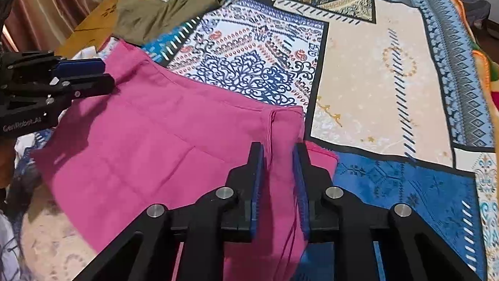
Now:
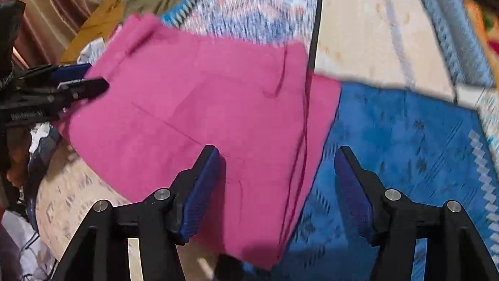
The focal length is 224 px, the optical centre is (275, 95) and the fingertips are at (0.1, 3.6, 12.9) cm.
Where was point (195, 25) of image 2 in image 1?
[185, 61]
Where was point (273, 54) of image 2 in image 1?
[263, 118]
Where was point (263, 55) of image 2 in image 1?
[252, 118]
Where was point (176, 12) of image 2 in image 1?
[166, 44]
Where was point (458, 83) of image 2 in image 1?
[459, 145]
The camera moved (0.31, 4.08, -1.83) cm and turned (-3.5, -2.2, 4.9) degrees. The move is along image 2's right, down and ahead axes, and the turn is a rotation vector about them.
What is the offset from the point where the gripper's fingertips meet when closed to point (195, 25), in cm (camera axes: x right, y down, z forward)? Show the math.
Same point in image 1: (185, 61)
Lens distortion: too large to triangulate
Estimated depth ~ 26.0 cm
Right of the camera ~ -10.2 cm
Down from the camera ~ -8.8 cm
Offset = (right, down, depth) - fingertips = (-10.2, -8.8, 26.0) - (0.1, 3.6, 12.9) = (-10.3, -12.4, 13.1) cm
Between the fingers? no
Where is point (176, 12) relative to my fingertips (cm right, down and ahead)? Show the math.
Same point in image 1: (166, 44)
Lens distortion: too large to triangulate
Estimated depth ~ 27.4 cm
Right of the camera ~ -13.8 cm
Down from the camera ~ -11.5 cm
Offset = (right, down, depth) - fingertips = (-13.8, -11.5, 27.4) - (0.1, 3.6, 12.9) = (-13.9, -15.1, 14.5) cm
Between the fingers? no
